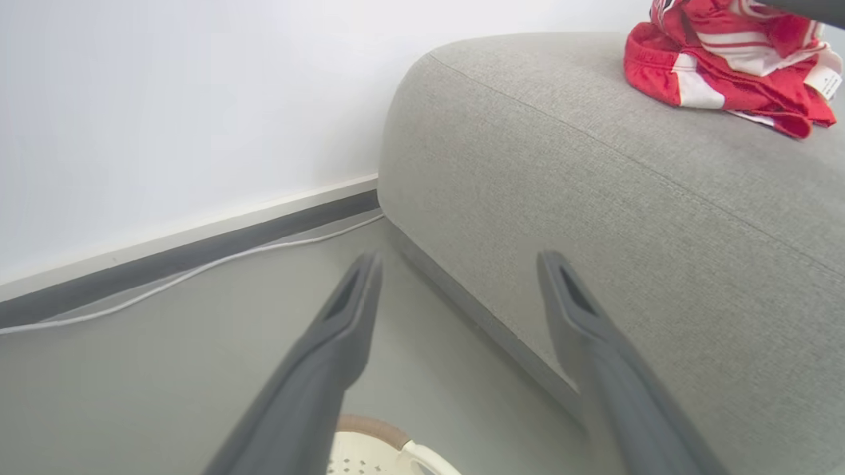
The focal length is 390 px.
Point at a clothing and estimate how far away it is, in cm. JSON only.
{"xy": [722, 50], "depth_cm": 33.2}
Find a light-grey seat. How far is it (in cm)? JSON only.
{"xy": [634, 193], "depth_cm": 29.8}
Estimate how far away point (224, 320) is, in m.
0.49
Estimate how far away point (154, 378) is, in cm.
41.8
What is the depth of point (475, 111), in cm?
38.6
